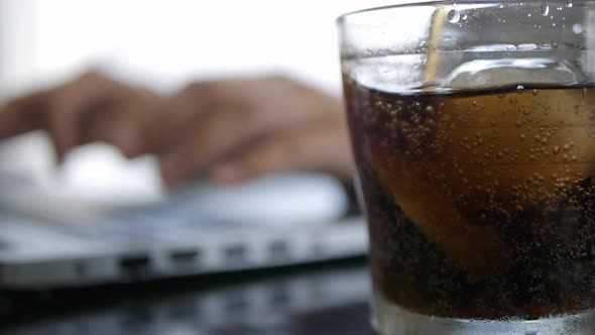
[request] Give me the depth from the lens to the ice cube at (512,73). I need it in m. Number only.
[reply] 0.347
